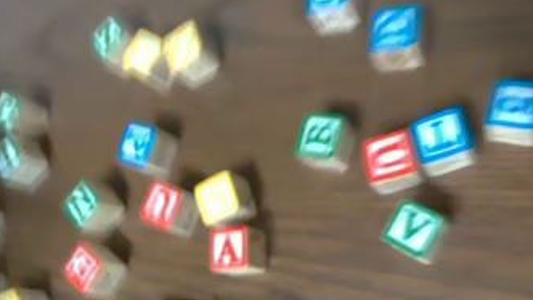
The width of the butterfly block at (395, 34) is 3.5 cm.
The distance between the lens and the butterfly block at (395, 34) is 34.8 cm.
